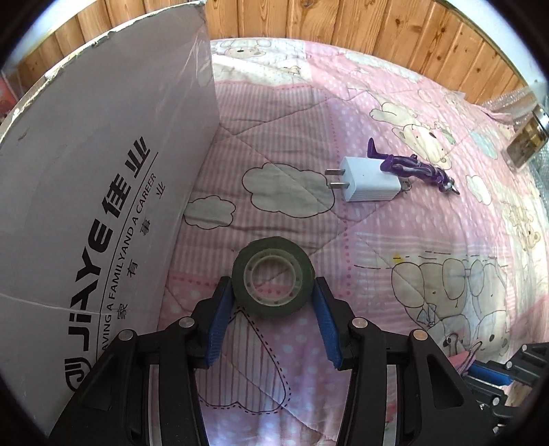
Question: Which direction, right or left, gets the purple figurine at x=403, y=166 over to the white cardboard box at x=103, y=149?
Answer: left

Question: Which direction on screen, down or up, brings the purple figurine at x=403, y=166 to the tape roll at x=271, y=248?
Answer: down

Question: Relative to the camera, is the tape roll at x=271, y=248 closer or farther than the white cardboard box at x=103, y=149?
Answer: farther

